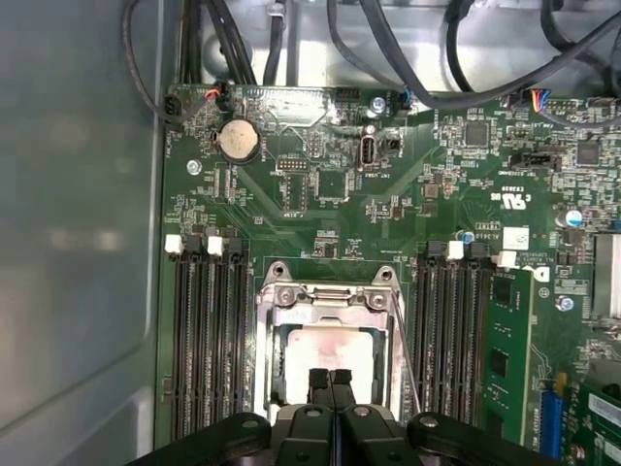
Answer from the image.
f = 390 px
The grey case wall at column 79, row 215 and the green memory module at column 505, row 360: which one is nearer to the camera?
grey case wall

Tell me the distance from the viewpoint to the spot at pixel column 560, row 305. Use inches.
7.7

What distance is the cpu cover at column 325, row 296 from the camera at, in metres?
0.193

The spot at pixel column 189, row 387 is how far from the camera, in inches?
7.9

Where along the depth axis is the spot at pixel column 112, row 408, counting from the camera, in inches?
6.5

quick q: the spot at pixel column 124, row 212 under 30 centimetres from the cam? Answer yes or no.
yes

